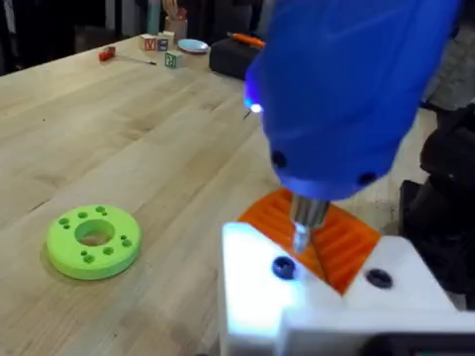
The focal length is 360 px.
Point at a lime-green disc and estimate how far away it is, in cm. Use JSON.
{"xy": [94, 238], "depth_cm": 37.0}
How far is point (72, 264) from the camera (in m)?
0.323
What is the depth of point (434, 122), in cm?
79.3
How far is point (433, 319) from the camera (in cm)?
8.7
